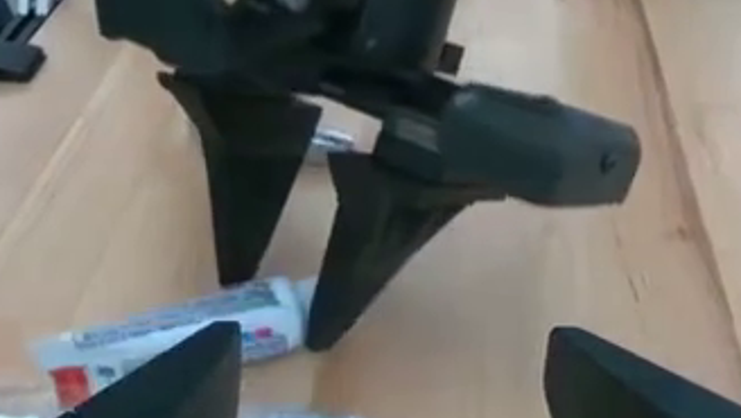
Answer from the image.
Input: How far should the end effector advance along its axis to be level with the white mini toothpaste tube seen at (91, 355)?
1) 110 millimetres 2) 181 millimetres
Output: 1
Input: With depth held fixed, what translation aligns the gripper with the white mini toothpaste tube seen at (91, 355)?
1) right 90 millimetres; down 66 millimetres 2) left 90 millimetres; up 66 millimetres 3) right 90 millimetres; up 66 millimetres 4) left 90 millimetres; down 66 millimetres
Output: 4
